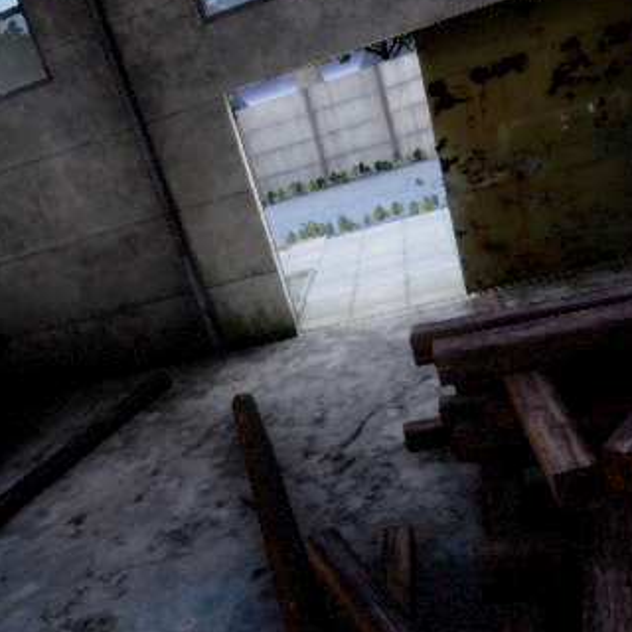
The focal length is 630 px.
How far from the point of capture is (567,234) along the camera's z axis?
31.6 feet

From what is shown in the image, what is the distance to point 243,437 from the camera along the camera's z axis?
23.2ft

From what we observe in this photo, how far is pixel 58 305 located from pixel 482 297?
7.85 meters

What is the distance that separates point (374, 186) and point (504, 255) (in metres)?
13.1

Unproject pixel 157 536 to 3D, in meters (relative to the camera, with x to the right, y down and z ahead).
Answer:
(-1.64, 2.25, 6.24)

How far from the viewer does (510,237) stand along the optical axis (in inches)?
383

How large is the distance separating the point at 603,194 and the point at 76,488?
8.25 metres

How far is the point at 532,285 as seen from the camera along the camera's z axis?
9.73m

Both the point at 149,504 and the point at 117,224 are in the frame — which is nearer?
the point at 149,504

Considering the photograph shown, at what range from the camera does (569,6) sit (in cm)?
860

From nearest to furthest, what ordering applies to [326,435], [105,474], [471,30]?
[326,435] < [105,474] < [471,30]

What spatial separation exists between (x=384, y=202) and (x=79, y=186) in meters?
11.1

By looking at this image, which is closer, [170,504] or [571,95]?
[170,504]

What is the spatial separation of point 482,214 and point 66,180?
6446 mm

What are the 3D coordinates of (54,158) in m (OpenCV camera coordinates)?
(-4.12, -2.44, 9.77)

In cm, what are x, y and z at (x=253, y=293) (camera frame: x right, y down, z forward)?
(-104, -35, 1024)

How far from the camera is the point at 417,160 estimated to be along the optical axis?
2434cm

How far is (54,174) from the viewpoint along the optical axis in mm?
9861

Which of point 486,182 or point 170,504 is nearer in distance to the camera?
point 170,504

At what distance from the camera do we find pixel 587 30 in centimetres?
867

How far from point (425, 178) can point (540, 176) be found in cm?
1168

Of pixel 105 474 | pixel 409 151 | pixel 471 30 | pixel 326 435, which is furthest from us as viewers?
pixel 409 151

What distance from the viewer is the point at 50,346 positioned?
11.0 meters
